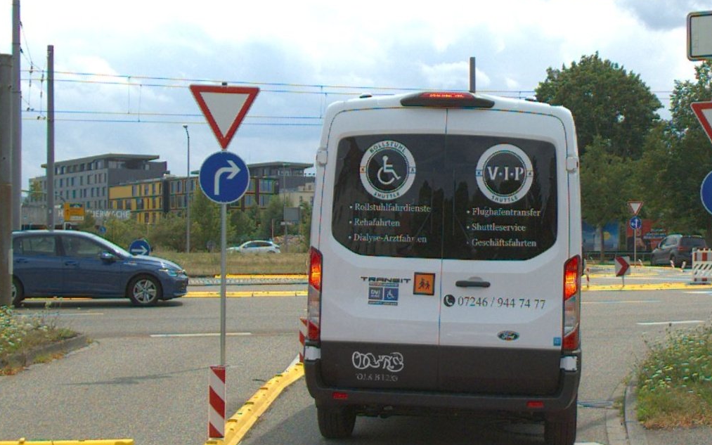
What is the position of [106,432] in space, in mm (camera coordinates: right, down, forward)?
(-1937, 1564, 8998)

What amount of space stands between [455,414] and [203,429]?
190 cm

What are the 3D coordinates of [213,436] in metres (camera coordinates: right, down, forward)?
(-1.01, 1.45, 8.17)

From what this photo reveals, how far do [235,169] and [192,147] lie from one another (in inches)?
21.5

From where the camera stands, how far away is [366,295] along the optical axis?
25.5 feet

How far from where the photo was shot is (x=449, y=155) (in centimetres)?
770

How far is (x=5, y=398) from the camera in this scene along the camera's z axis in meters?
10.9

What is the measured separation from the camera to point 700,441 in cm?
879

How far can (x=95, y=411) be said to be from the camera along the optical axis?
10.1 meters

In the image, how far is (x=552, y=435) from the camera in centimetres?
828

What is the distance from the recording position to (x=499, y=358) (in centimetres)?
756

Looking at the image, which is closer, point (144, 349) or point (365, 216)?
point (365, 216)

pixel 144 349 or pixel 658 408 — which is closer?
pixel 658 408

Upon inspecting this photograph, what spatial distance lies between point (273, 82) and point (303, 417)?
491 cm

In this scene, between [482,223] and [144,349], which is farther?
[144,349]

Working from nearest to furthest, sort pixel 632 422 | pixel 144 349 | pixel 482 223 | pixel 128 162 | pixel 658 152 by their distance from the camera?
pixel 482 223
pixel 632 422
pixel 128 162
pixel 144 349
pixel 658 152

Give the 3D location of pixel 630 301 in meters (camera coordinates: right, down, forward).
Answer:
(6.29, 1.74, 25.66)

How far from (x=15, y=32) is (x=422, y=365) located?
1366 inches

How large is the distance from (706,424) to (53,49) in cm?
4270

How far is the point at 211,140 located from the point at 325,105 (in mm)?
6306

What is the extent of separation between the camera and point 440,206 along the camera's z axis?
779 centimetres

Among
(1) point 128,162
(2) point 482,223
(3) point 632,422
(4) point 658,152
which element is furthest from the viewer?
(4) point 658,152

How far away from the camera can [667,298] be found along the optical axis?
2676 cm
